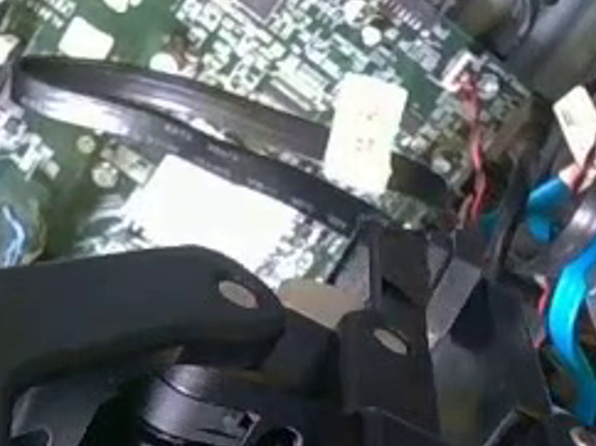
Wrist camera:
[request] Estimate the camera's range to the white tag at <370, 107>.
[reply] Estimated at 19.0 centimeters.
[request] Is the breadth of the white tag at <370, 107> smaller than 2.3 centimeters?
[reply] Yes
